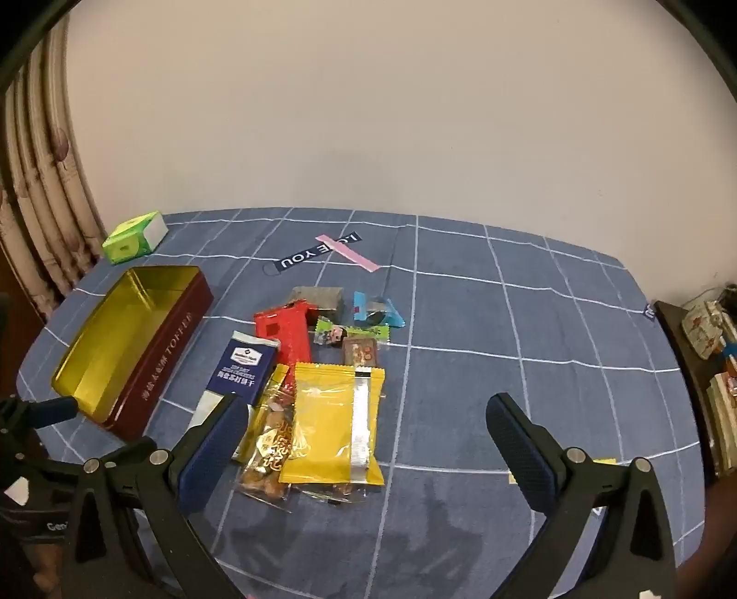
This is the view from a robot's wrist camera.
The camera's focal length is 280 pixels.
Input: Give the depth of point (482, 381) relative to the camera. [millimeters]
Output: 261 millimeters
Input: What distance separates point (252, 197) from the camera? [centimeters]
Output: 53.3 centimeters
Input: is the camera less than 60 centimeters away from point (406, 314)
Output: yes
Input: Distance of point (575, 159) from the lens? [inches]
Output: 13.6 inches
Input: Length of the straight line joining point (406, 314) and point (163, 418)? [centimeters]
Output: 29.8 centimeters
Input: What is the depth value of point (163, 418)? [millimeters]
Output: 225 millimeters
